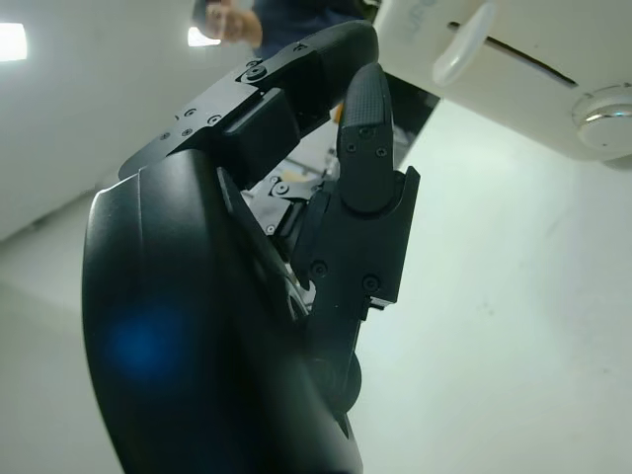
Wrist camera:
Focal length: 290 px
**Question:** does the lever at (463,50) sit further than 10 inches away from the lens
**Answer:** no

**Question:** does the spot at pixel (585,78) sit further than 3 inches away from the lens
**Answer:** yes

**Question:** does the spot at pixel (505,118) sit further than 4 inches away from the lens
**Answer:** yes

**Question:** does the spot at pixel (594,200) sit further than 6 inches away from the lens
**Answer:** yes

